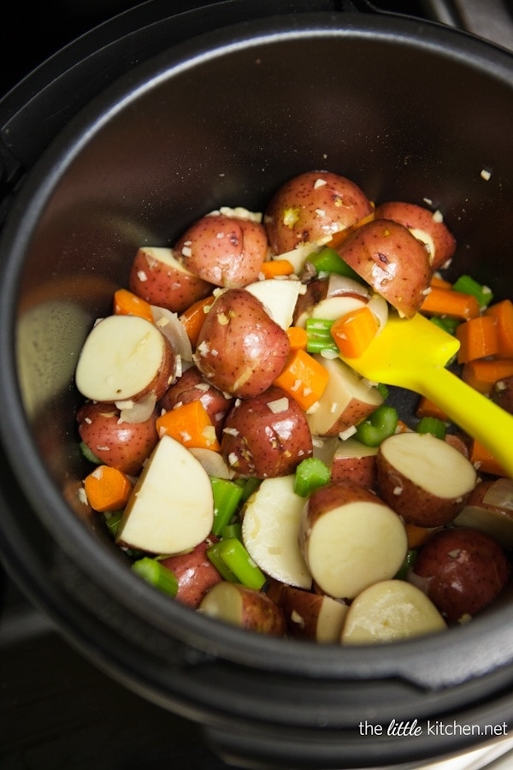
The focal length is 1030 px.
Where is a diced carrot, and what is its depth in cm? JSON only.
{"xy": [303, 378], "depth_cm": 48.1}
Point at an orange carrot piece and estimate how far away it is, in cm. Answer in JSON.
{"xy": [189, 426], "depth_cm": 47.0}
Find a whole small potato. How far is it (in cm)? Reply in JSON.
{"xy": [240, 345], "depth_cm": 45.5}
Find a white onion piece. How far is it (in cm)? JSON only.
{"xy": [173, 331], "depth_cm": 48.8}
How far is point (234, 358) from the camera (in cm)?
45.6
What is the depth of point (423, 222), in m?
0.50
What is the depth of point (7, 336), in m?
0.39
